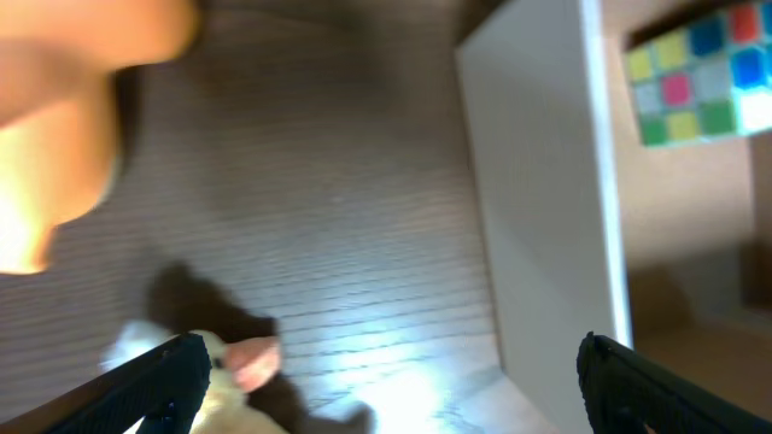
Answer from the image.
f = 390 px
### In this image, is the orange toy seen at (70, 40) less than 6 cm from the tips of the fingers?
No.

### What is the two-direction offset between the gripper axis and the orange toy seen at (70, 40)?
10.3 cm to the left and 6.8 cm up.

